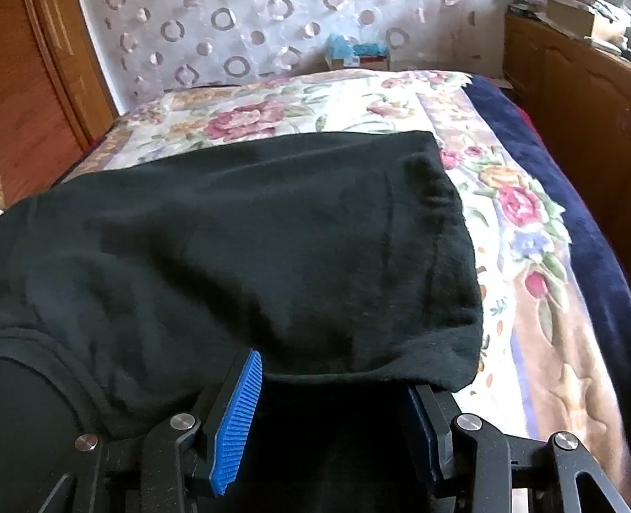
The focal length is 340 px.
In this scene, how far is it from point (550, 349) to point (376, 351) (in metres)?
0.403

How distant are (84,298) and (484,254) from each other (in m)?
0.536

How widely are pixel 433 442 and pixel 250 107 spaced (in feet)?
3.736

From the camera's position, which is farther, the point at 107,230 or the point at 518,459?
the point at 107,230

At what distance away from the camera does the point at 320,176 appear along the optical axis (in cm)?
22.0

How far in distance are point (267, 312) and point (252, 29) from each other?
1.902 m

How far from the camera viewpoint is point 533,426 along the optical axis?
32.1 cm

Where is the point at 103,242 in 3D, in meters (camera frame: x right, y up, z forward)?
(-0.152, 0.012, 0.210)

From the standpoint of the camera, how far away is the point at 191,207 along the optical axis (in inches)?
8.35

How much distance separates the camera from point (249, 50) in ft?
5.348

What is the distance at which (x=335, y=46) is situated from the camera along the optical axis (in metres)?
1.531

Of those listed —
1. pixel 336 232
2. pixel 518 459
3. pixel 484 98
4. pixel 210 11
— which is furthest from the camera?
pixel 210 11

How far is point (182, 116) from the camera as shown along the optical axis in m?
1.090

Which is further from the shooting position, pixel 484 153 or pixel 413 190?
pixel 484 153

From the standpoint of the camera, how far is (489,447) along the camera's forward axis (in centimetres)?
6.0

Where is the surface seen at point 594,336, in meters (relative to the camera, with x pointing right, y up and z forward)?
(0.418, -0.114, 0.371)

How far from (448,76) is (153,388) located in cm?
126.3

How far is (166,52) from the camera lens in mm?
1607

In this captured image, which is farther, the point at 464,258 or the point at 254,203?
the point at 254,203

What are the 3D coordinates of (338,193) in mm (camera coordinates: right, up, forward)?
(14, 39, 209)

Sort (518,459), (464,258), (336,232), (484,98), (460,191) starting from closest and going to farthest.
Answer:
(518,459) → (464,258) → (336,232) → (460,191) → (484,98)

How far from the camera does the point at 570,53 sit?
882 millimetres

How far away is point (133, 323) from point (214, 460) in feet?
0.426
